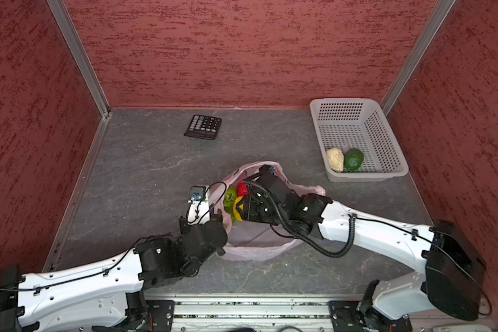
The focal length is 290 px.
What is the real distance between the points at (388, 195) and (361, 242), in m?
0.566
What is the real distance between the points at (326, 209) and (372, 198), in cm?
51.2
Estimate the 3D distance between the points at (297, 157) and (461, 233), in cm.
65.8
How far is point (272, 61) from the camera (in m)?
1.083
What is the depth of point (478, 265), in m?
0.459
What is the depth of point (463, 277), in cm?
42.3
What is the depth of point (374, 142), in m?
1.100
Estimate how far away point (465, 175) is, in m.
0.841
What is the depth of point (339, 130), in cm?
116.3
